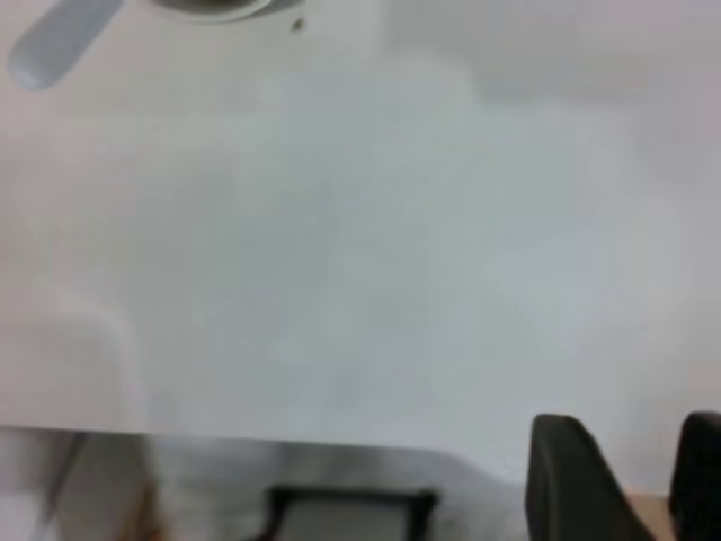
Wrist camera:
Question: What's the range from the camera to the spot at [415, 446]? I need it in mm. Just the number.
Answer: 424

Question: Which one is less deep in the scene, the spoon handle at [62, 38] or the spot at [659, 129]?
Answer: spoon handle at [62, 38]

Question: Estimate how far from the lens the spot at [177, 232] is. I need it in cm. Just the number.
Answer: 36.7

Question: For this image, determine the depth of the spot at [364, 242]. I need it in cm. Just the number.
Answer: 35.7

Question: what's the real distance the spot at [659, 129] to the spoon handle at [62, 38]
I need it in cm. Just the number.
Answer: 24.6

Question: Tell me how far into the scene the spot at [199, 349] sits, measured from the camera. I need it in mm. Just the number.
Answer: 405

